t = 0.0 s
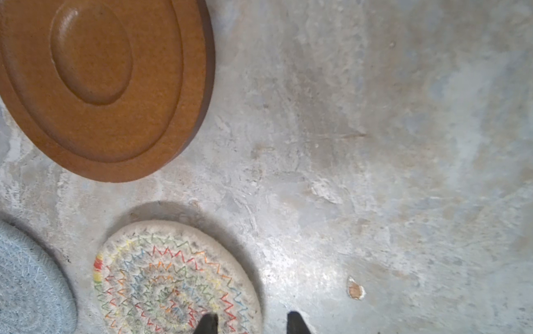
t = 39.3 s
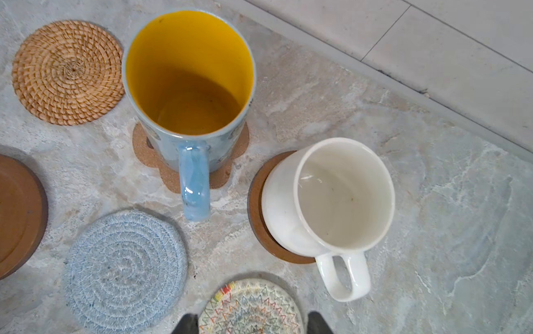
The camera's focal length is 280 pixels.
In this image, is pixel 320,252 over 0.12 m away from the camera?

yes

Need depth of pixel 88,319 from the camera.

0.229 m

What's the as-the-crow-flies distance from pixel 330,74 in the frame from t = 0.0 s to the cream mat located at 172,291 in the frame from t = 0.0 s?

0.133 m

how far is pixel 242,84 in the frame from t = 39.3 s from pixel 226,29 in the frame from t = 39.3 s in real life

0.037 m

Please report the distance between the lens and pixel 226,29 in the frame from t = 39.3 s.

0.190 m

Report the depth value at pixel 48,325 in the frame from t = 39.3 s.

0.226 m

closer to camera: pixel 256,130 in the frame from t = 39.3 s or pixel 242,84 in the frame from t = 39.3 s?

pixel 242,84 in the frame from t = 39.3 s

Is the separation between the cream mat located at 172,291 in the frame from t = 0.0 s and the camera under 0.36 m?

yes

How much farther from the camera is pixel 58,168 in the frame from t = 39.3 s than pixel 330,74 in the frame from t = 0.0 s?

0.140 m

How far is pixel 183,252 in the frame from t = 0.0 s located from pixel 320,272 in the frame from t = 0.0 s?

0.070 m

